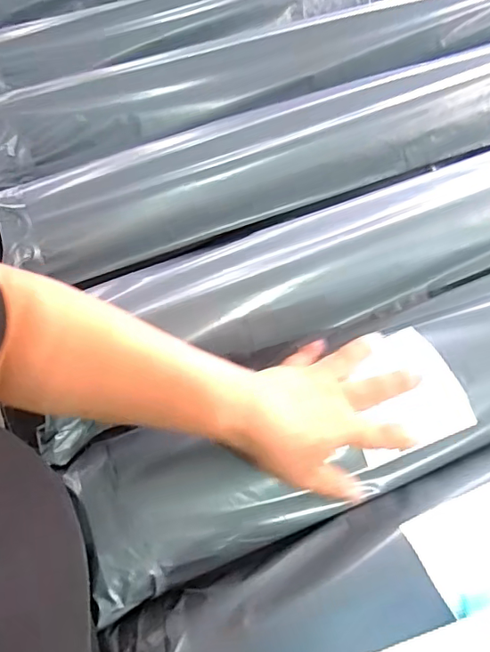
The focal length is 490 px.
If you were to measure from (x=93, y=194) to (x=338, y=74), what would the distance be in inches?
14.65

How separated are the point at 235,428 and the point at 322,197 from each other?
0.335 metres

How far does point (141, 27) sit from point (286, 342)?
50.9 cm

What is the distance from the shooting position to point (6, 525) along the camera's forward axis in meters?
0.216

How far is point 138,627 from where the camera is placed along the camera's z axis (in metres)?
0.387

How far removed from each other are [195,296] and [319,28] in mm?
430

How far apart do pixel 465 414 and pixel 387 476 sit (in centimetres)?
8.3

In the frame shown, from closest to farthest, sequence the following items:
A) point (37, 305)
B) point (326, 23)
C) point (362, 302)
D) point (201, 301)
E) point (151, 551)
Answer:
1. point (37, 305)
2. point (151, 551)
3. point (201, 301)
4. point (362, 302)
5. point (326, 23)

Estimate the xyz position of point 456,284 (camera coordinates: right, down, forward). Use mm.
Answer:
(208, -45, 529)

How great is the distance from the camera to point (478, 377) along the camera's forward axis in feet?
1.525

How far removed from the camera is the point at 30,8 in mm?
698

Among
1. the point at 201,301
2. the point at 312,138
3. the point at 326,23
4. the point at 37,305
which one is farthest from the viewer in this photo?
the point at 326,23

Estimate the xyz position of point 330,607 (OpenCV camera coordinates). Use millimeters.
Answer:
(57, 196, 384)

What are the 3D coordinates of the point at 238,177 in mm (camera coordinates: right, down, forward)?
(-9, -170, 550)

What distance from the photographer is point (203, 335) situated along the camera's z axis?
459 millimetres

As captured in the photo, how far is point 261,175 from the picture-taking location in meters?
0.557

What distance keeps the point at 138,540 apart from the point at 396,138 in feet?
1.676

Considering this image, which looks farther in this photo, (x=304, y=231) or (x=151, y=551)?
(x=304, y=231)

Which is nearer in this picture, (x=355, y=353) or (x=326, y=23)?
(x=355, y=353)

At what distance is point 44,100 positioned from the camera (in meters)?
0.581

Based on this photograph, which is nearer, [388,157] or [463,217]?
[463,217]

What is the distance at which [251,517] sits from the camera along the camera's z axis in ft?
1.338

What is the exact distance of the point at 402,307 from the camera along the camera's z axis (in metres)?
0.514
